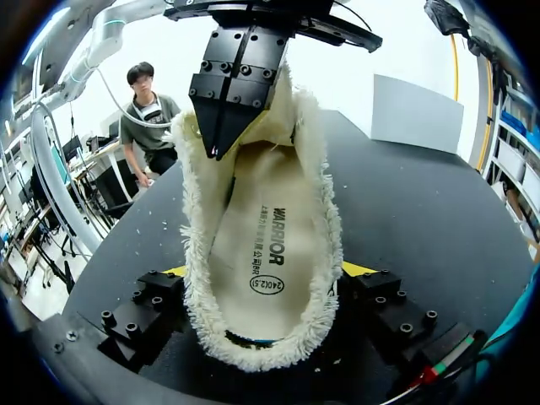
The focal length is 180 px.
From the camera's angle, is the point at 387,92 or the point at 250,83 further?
the point at 387,92

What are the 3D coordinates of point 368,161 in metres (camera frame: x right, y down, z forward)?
(0.146, -0.059, 0.235)

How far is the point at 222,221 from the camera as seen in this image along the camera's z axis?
123mm

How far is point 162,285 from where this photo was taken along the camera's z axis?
0.063 m

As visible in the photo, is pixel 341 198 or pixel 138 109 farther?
pixel 138 109

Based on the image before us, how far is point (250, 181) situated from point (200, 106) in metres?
0.081

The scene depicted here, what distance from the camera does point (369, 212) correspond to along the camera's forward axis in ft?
0.499

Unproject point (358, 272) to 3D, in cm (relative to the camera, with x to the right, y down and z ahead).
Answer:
(4.6, 3.7, 8.0)

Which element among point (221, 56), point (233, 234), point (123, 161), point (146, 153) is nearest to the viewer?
point (221, 56)

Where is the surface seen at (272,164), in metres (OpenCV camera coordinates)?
(0.001, -0.034, 0.169)

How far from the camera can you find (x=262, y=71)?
0.241ft

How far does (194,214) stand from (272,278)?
0.054m

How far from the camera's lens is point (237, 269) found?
3.74 inches

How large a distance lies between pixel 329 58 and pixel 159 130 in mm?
1161

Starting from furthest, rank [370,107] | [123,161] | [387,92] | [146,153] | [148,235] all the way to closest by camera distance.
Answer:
1. [123,161]
2. [146,153]
3. [370,107]
4. [387,92]
5. [148,235]

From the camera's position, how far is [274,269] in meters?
0.094

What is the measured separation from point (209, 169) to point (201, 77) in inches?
2.32

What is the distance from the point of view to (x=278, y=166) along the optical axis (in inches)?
6.55

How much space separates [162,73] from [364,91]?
54.61 inches

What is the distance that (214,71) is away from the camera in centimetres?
7.6

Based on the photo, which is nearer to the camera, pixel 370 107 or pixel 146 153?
pixel 370 107

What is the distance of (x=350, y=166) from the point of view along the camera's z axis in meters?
0.225

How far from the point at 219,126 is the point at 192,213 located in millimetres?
51
